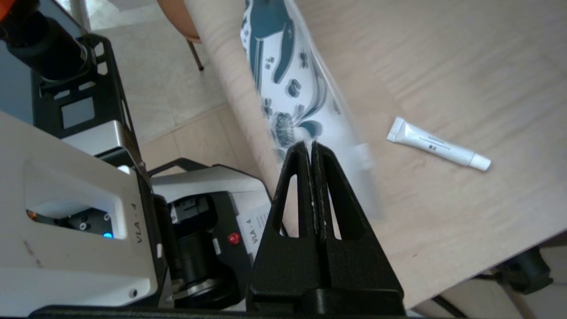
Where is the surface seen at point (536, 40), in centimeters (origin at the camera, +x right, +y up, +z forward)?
(21.2, 10.1, 23.6)

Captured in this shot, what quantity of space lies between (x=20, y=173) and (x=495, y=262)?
1.267ft

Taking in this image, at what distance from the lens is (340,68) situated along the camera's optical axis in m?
0.261

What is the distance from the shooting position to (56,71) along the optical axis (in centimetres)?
49.2

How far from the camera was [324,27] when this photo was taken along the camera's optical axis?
0.931 ft

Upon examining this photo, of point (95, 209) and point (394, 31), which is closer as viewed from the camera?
point (394, 31)

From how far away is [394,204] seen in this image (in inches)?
8.58

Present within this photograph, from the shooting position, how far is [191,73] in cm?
140.6

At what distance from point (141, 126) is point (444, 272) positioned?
141.4cm

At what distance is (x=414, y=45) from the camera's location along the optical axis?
25.6 cm

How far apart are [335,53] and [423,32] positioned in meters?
0.083

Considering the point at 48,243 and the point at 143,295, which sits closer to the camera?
the point at 48,243

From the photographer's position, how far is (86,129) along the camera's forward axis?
485 mm

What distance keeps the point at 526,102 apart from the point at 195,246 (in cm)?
81.7

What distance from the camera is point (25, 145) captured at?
0.263 meters

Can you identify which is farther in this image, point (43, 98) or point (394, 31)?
point (43, 98)

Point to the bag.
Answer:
(284,83)

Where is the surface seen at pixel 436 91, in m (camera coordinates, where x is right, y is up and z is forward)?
(0.125, 0.058, 0.234)
